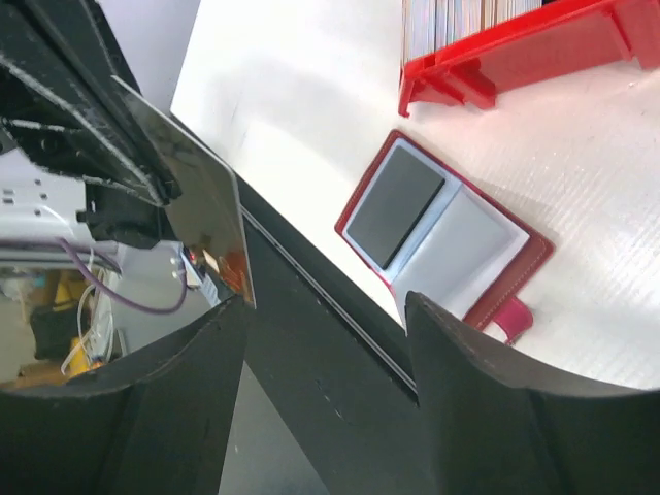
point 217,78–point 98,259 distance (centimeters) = 46
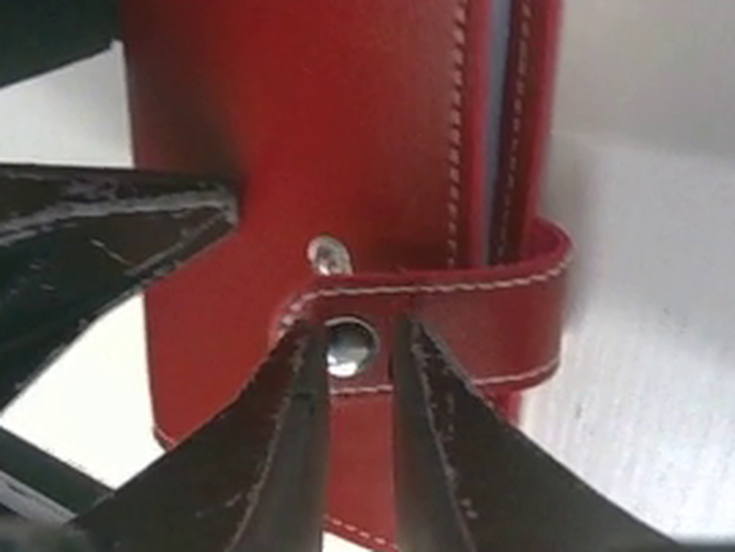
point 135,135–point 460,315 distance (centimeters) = 8
